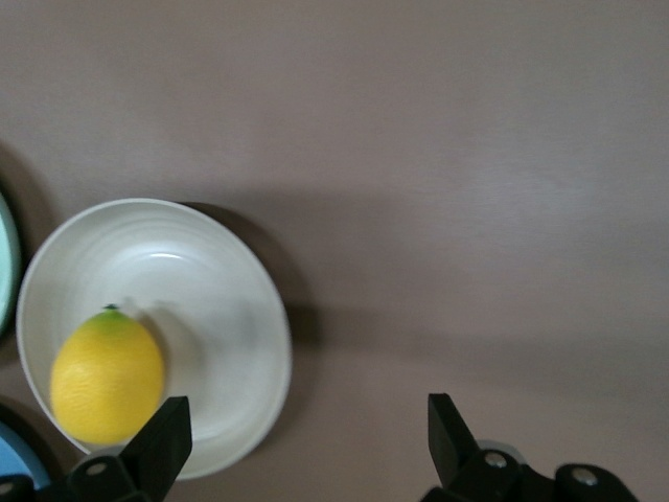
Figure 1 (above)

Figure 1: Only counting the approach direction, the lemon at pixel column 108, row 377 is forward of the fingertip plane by 3.2 inches.
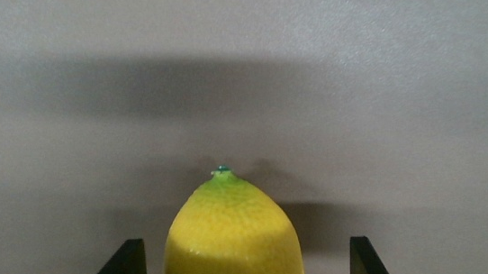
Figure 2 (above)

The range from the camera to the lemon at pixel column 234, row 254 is 5.2 inches.
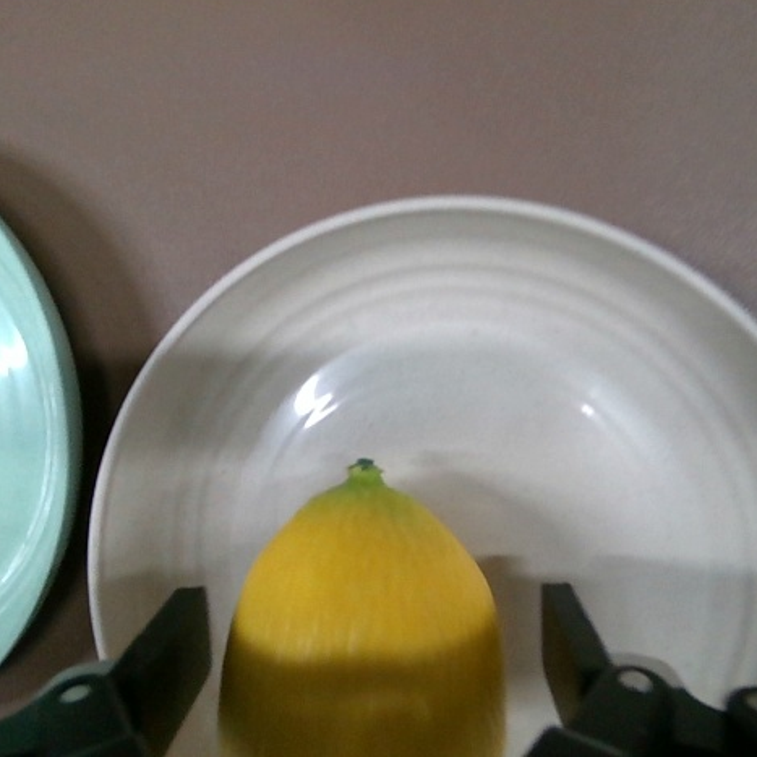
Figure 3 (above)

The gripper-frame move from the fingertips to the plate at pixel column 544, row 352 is 1.8 inches right, 2.5 inches up and 0.4 inches forward.
